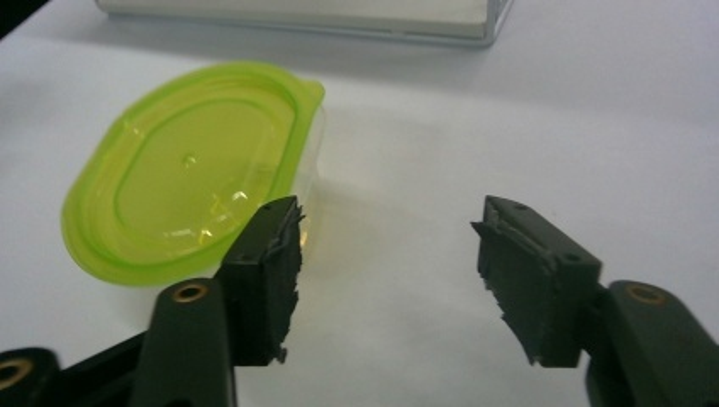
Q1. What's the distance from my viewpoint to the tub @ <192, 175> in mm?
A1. 148 mm.

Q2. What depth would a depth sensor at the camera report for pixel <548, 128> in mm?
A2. 179 mm.

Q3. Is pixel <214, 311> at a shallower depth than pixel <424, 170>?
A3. Yes.

